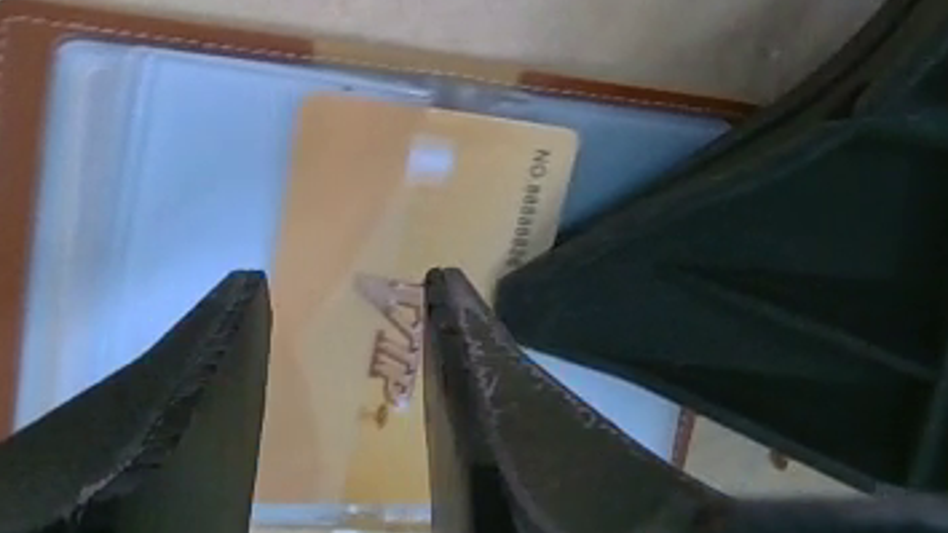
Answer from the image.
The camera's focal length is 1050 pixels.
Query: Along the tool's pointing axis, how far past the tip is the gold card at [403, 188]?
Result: 42 millimetres.
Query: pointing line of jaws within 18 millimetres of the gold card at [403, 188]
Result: No.
